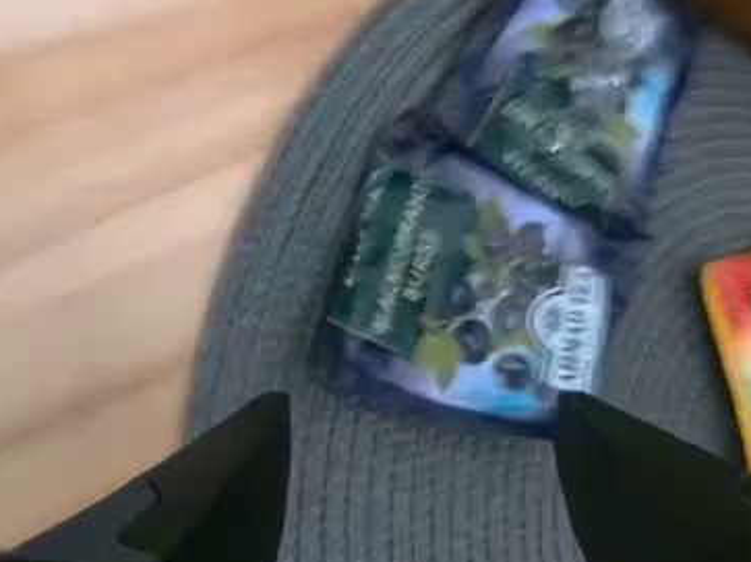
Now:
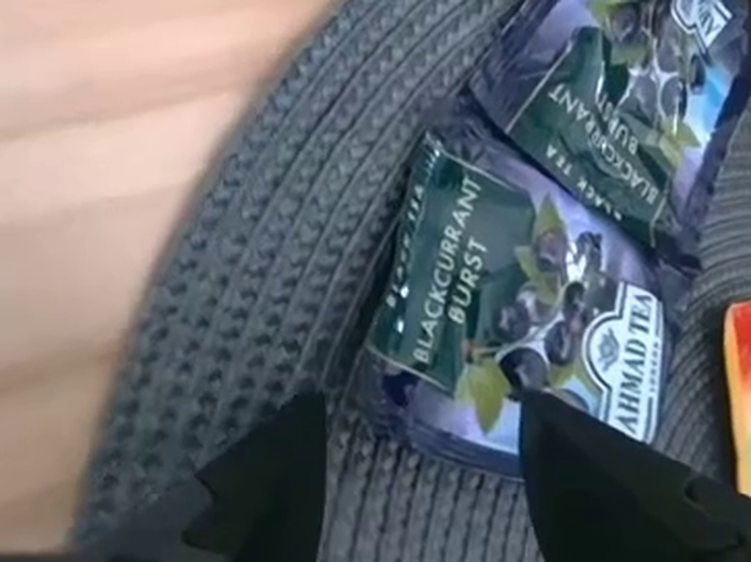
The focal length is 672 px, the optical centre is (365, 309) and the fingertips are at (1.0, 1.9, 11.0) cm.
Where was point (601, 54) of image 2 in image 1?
[540, 73]
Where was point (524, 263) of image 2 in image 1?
[470, 250]
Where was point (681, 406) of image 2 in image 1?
[653, 354]
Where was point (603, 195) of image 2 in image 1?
[558, 189]
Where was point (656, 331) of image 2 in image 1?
[596, 303]
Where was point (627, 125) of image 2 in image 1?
[573, 127]
